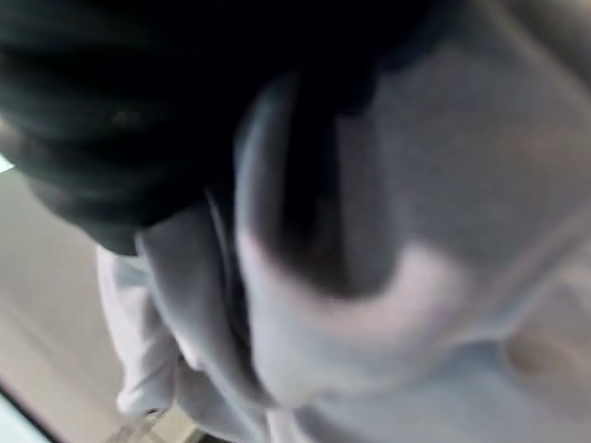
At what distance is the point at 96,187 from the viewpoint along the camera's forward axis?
60mm

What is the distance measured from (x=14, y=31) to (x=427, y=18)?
63 mm

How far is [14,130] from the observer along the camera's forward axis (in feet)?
0.174

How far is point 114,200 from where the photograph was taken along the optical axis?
0.062 m

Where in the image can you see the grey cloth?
(459, 279)

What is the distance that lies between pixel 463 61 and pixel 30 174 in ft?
0.270

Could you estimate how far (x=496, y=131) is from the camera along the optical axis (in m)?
0.053

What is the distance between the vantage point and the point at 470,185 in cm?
5.4

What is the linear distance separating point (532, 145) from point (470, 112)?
1.1 cm

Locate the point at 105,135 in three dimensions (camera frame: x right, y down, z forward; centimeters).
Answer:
(-3.3, -1.5, 5.3)

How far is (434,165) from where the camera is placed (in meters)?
0.055

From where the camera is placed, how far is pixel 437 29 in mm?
53

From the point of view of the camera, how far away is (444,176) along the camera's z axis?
0.055m

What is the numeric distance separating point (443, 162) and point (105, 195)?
0.213ft

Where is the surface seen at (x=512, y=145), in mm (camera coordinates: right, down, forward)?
(36, -13, 52)
